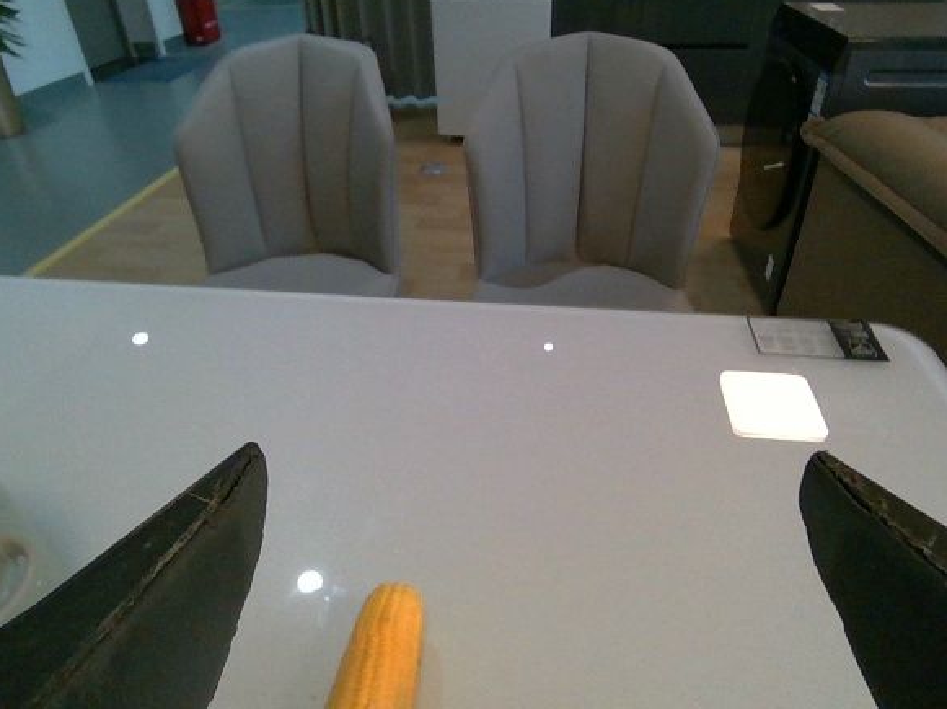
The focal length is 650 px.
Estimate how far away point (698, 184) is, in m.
1.140
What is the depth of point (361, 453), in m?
0.607
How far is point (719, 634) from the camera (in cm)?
44.7
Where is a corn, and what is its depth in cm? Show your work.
Position in the image: (378, 647)
Opposite edges: (347, 643), (420, 652)
Apparent size = √((420 − 347)² + (652 − 643)²) = 74 px
Real size ≈ 4.4 cm
Depth = focal length × real size / apparent size = 650 × 4.4 / 74 = 38.6 cm
